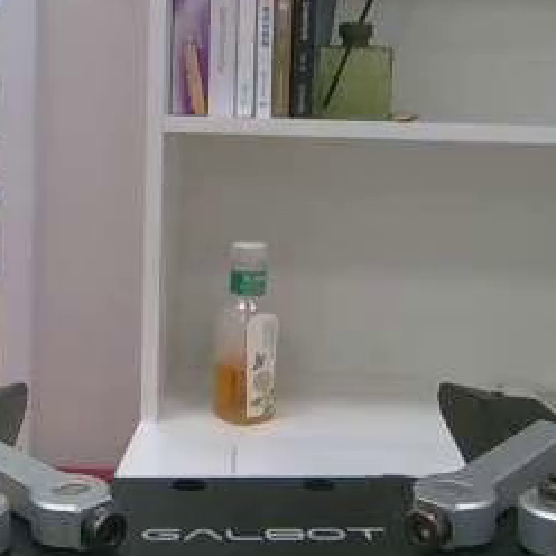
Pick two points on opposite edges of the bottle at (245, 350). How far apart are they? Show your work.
Actual span ~ 20.1 cm
Edge pixels: (241, 422), (252, 243)
Apparent span = sqrt((252 - 241)**2 + (422 - 243)**2) = 179 px
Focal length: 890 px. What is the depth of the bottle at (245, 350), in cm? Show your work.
Depth = focal length * actual span / apparent span = 890 * 20.1 / 179 = 99.9 cm
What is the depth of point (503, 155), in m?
1.148
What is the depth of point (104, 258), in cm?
123.6
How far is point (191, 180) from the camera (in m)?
1.198
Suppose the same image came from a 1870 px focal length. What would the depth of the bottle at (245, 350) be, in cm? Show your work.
Depth = focal length * actual span / apparent span = 1870 * 20.1 / 179 = 210.0 cm
